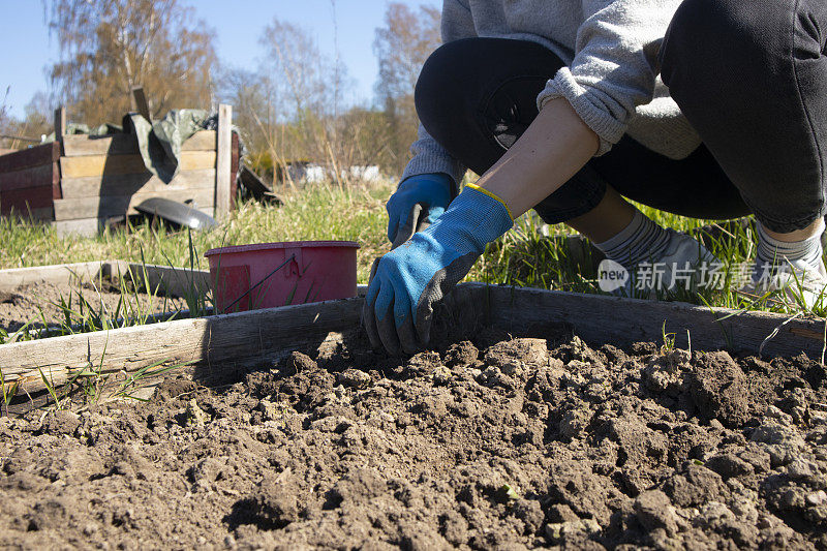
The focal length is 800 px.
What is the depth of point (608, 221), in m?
1.21
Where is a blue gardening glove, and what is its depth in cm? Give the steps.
Location: (429, 271)
Edges: (371, 343), (491, 194)
Size in the image = sqrt((491 - 371)^2 + (343 - 194)^2) = 191 px
Physical size ≈ 24.1 cm
Depth = focal length * physical size / size in the image = 800 * 24.1 / 191 = 100.9 cm
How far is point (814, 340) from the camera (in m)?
0.99
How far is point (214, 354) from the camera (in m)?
1.08
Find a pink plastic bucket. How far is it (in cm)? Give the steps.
Location: (286, 280)
Edges: (212, 280), (355, 266)
Size in the image = sqrt((355 - 212)^2 + (280 - 266)^2) = 144 px
Physical size ≈ 21.9 cm
Depth = focal length * physical size / size in the image = 800 * 21.9 / 144 = 121.7 cm
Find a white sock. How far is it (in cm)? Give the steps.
Location: (636, 242)
Edges: (604, 253), (666, 232)
Size in the image = sqrt((666 - 604)^2 + (253 - 232)^2) = 65 px
Physical size ≈ 9.9 cm
Depth = focal length * physical size / size in the image = 800 * 9.9 / 65 = 121.8 cm
